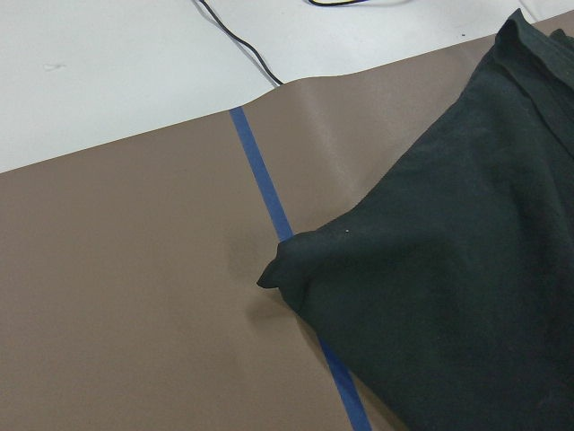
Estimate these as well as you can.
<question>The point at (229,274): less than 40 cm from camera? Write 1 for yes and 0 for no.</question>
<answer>1</answer>
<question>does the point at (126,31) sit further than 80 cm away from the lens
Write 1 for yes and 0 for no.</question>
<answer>0</answer>
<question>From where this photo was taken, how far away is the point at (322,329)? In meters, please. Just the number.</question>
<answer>0.250</answer>
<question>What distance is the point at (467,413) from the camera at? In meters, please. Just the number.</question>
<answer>0.237</answer>
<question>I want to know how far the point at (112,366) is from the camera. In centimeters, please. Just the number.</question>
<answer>24.5</answer>
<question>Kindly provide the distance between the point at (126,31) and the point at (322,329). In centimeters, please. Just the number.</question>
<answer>42.6</answer>
